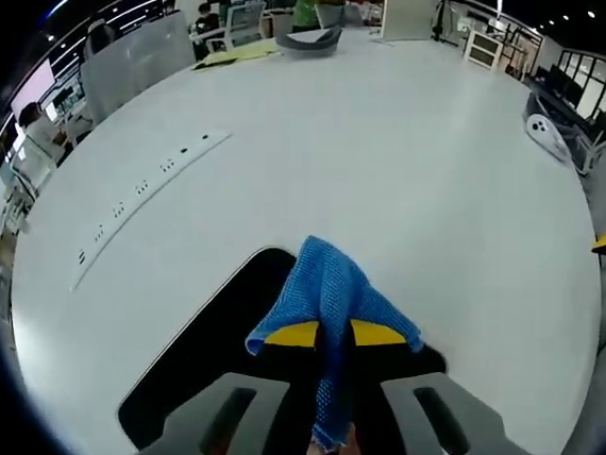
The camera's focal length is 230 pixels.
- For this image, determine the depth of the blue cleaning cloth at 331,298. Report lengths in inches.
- About 4.5 inches.
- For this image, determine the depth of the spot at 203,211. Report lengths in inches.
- About 7.9 inches.
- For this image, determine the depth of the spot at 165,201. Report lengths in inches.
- About 8.4 inches.
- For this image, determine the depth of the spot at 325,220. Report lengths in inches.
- About 7.2 inches.
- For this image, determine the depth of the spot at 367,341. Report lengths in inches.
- About 3.4 inches.
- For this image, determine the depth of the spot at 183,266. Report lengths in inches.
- About 6.7 inches.
